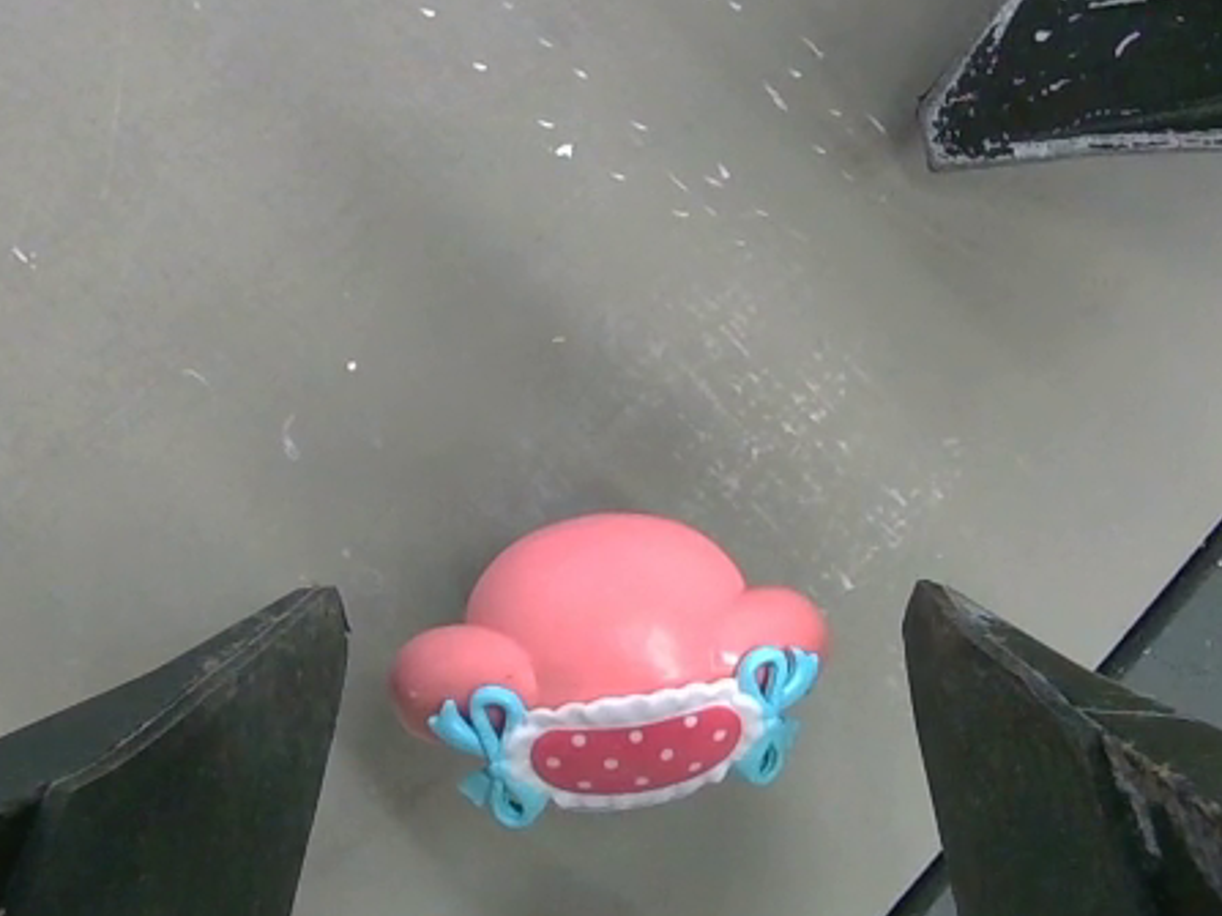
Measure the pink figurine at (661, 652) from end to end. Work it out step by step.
Real size ≈ 5.6 cm
Opposite edges: (398, 701), (825, 622)
Size in the image = √((825 - 398)² + (701 - 622)²) = 434 px
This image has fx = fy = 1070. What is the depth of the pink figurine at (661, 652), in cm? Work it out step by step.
Depth = focal length · real size / size in the image = 1070 · 5.6 / 434 = 13.8 cm
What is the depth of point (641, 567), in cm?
13.5
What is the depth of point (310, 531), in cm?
17.9
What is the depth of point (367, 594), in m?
0.179
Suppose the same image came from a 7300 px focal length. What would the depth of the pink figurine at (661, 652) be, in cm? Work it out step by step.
Depth = focal length · real size / size in the image = 7300 · 5.6 / 434 = 94.2 cm
